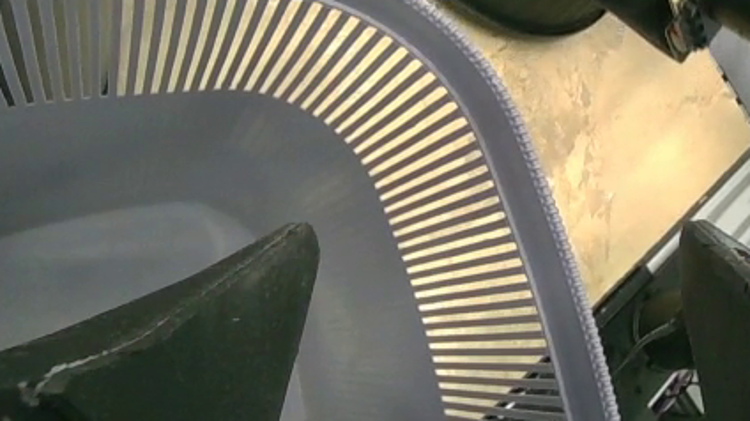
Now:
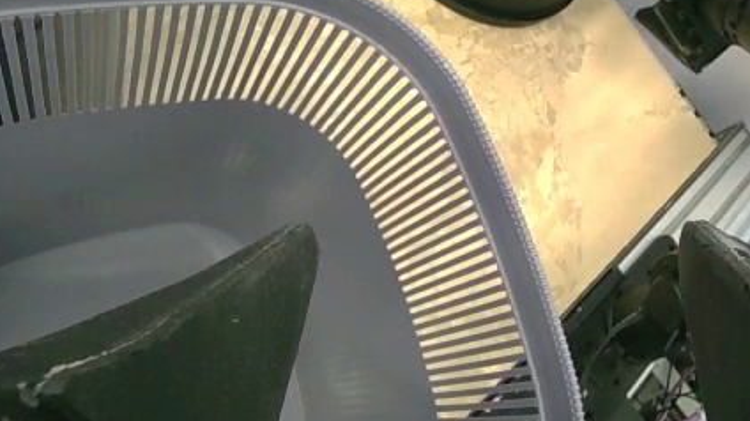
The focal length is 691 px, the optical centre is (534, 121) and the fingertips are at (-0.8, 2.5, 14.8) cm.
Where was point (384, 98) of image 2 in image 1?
[403, 91]
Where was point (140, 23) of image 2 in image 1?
[139, 8]
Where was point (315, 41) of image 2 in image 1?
[329, 33]
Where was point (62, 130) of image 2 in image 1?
[57, 114]
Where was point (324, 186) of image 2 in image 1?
[333, 178]
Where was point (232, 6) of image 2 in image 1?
out of view
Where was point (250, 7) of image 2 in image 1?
out of view
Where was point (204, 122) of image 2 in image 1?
[206, 110]
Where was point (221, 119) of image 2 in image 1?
[224, 108]
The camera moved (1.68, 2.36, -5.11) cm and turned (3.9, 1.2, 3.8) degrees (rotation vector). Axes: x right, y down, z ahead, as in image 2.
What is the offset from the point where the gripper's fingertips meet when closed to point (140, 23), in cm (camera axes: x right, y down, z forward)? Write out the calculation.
In image 1: (139, 8)
Lens distortion: small
Without the rotation = (139, 8) rotated by (-3.9, -1.2, -3.8) degrees = (118, 82)
Parallax in y = 82 − 23 = 59 px
Pixels from centre = 82 − 121 = -39 px
Depth = (focal length × move down − pixels from centre × move ahead) / parallax = (691 × 2.36 − (-39) × (-5.11)) / 59 = (1630.76 − 199.29) / 59 = 1431.47 / 59 = 24.3 cm
Right of the camera ≈ -14.1 cm
Down from the camera ≈ -3.4 cm
Offset = (right, down, depth) − fingertips = (-14.1, -3.4, 24.3) − (-0.8, 2.5, 14.8) = (-13.3, -5.9, 9.5) cm
Between the fingers? no
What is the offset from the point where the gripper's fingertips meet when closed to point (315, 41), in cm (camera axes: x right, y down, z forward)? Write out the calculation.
In image 1: (329, 33)
Lens distortion: small
Without the rotation = (329, 33) rotated by (-3.9, -1.2, -3.8) degrees = (311, 94)
Parallax in y = 94 − 41 = 53 px
Pixels from centre = 94 − 121 = -27 px
Depth = (focal length × move down − pixels from centre × move ahead) / parallax = (691 × 2.36 − (-27) × (-5.11)) / 53 = (1630.76 − 137.97) / 53 = 1492.79 / 53 = 28.2 cm
Right of the camera = (x − centre x) × depth / focal length = (315 − 534) × 28.2 / 691 = -8.9 cm
Down from the camera = (y − centre y) × depth / focal length = (41 − 121) × 28.2 / 691 = -3.3 cm
Offset = (right, down, depth) − fingertips = (-8.9, -3.3, 28.2) − (-0.8, 2.5, 14.8) = (-8.1, -5.8, 13.4) cm
Between the fingers? no
